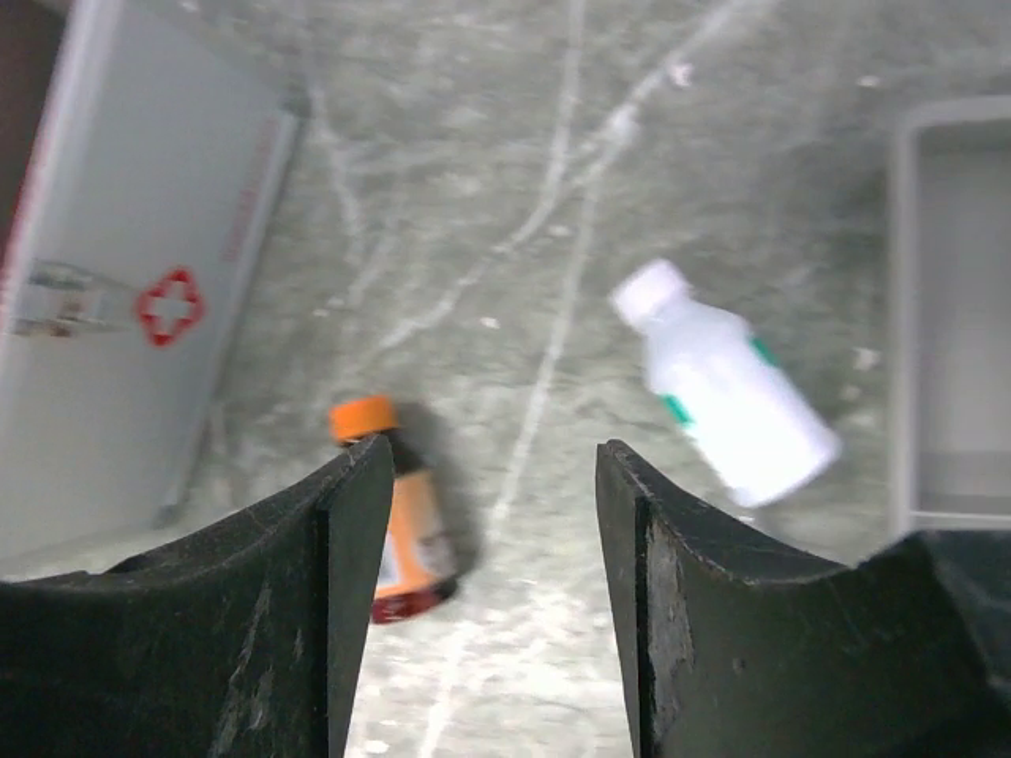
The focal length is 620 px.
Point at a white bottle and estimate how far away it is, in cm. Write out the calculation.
Location: (749, 422)
Edges: (632, 275), (800, 486)
Size in the image = √((800 - 632)² + (486 - 275)²) = 270 px
Physical size ≈ 10.1 cm
Distance from the camera = focal length · physical size / size in the image = 620 · 10.1 / 270 = 23.2 cm
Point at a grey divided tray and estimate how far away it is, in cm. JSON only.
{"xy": [953, 146], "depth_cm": 23.2}
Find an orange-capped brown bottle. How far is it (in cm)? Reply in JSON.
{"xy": [416, 583], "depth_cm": 26.7}
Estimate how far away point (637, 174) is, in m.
0.281
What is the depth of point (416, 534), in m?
0.272
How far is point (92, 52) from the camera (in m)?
0.217
